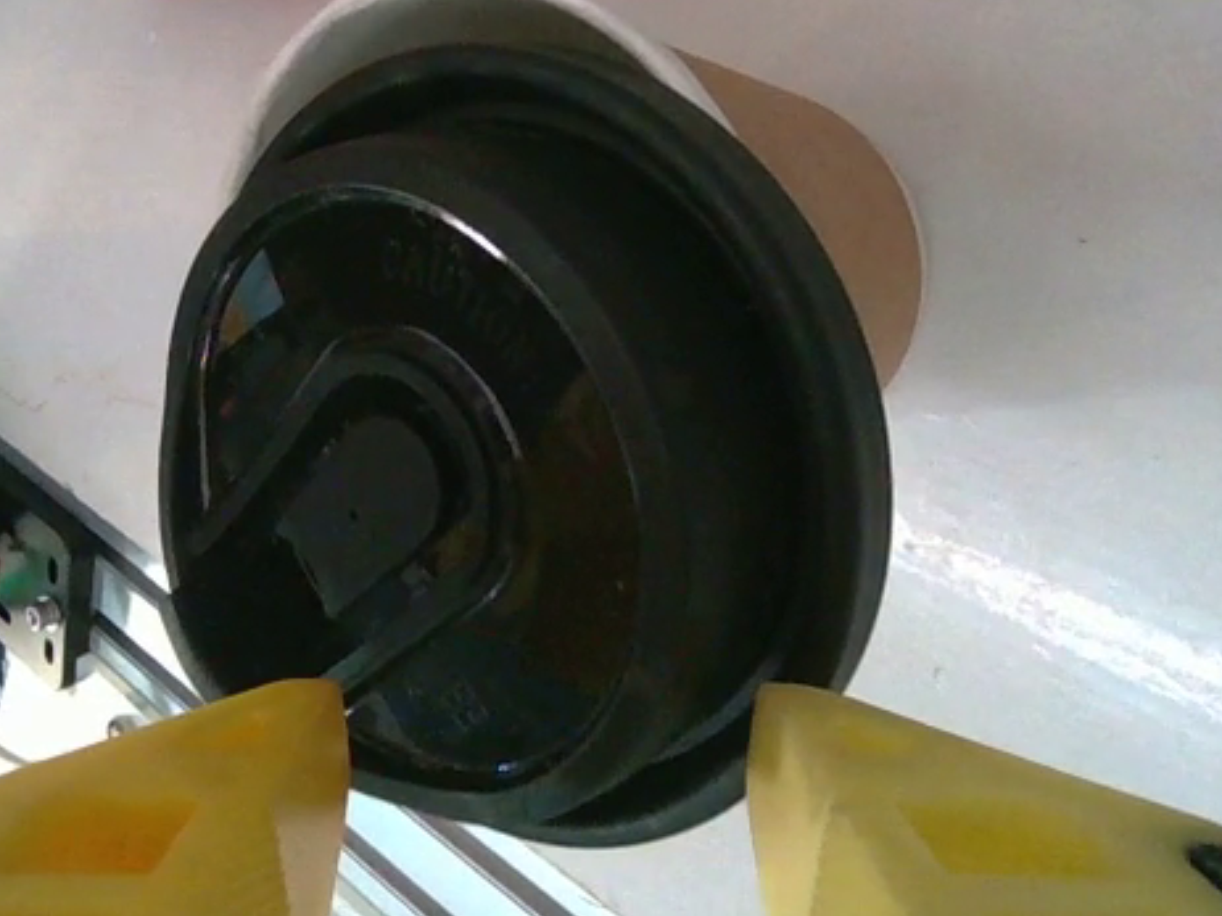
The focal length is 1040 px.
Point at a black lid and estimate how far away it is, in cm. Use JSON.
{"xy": [523, 426], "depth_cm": 9.1}
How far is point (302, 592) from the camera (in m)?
0.113
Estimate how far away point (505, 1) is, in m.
0.111
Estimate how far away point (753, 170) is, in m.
0.092
